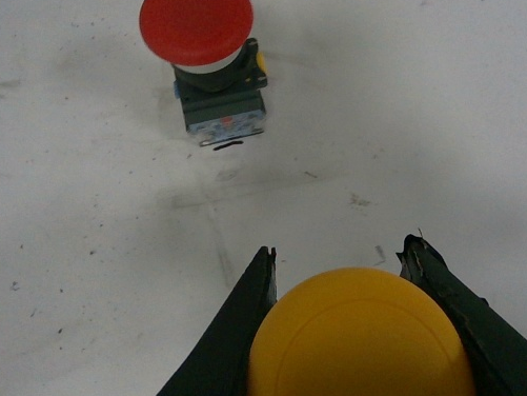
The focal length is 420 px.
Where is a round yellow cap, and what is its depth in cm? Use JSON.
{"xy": [356, 337], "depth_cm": 6.5}
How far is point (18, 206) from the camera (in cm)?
19.0
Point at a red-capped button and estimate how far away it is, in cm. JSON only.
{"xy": [197, 13], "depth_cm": 13.9}
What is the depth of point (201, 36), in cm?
13.6
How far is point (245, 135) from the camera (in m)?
0.201
